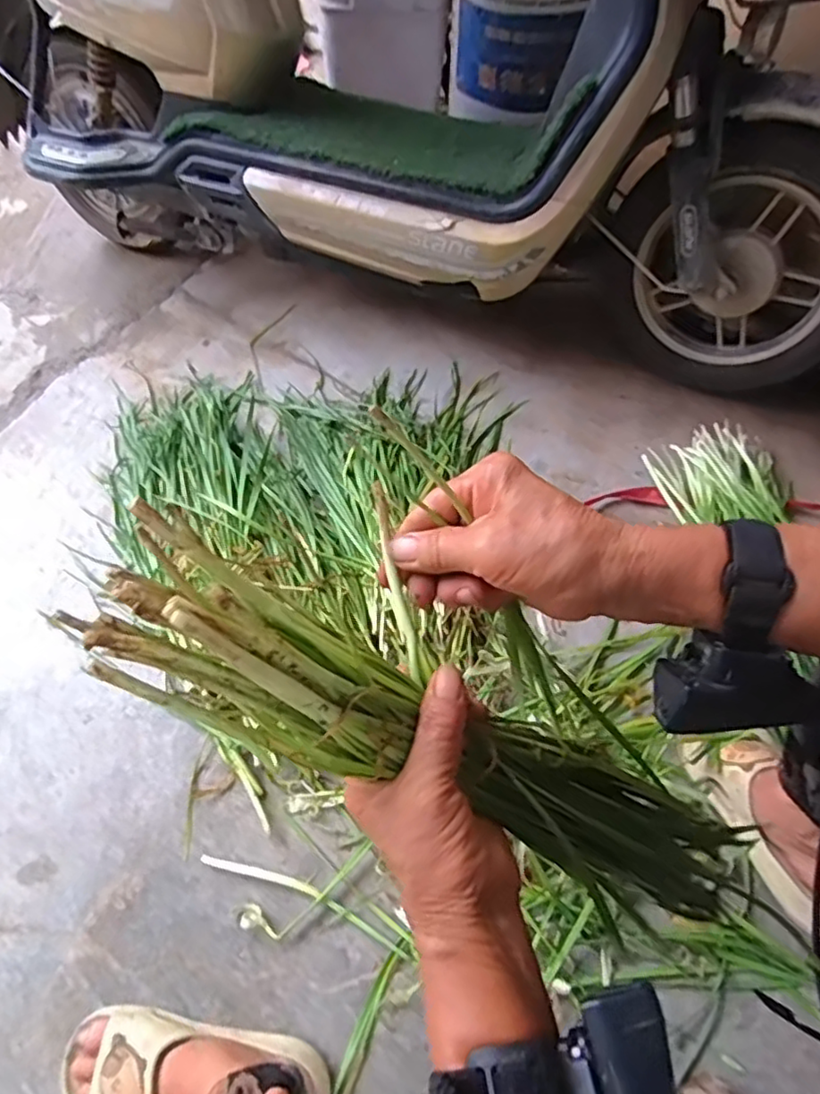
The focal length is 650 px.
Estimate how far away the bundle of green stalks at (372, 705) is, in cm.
33.8
